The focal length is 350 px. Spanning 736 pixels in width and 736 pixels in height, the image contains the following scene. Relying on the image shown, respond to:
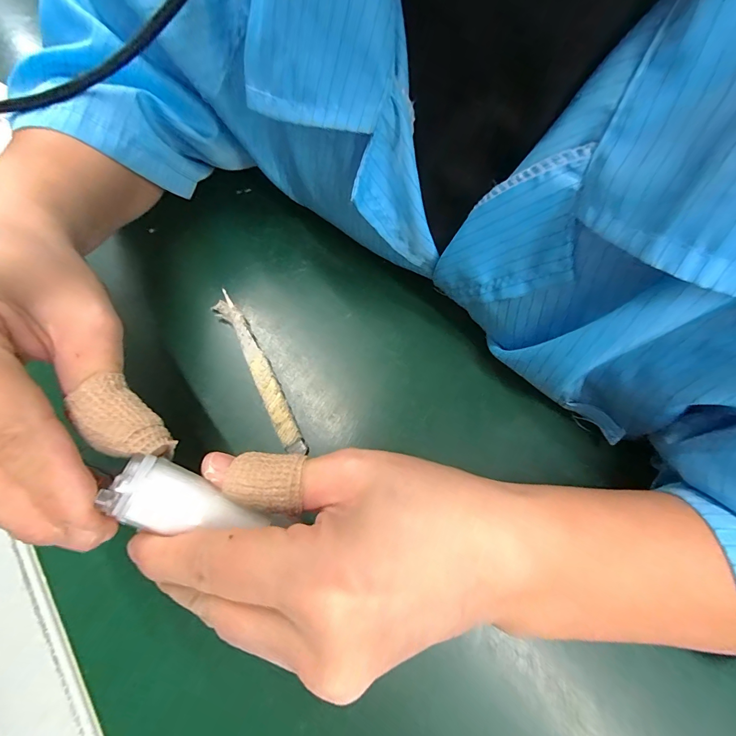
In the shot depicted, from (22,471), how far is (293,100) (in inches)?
6.80

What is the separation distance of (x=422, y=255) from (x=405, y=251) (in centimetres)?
1.1

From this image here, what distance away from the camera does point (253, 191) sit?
11.43 inches

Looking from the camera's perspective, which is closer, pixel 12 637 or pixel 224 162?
pixel 12 637

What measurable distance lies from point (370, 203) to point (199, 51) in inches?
4.46

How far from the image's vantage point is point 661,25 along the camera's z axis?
3.86 inches

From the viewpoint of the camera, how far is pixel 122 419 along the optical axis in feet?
0.387

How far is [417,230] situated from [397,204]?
17mm

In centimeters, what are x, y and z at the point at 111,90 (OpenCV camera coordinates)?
(-13.7, -14.8, 18.7)

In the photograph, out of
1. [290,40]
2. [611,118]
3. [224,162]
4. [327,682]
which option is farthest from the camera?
[224,162]

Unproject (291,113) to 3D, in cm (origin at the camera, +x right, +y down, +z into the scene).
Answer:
(-3.5, -11.7, 16.2)

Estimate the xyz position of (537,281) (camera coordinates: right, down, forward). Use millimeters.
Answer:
(77, -39, 161)

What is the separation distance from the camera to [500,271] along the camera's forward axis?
17.2 centimetres

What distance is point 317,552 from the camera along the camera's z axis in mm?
93

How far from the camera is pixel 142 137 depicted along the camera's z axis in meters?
0.203

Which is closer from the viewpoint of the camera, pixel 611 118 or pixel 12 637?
pixel 611 118

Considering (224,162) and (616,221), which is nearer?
(616,221)

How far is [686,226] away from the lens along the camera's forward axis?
10.1 cm

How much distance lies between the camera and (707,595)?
11.5 centimetres

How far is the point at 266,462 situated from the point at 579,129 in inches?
6.31

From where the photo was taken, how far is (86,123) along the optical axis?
184mm

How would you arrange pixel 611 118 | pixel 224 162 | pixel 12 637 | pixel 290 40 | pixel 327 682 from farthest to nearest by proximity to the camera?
pixel 224 162
pixel 12 637
pixel 290 40
pixel 611 118
pixel 327 682
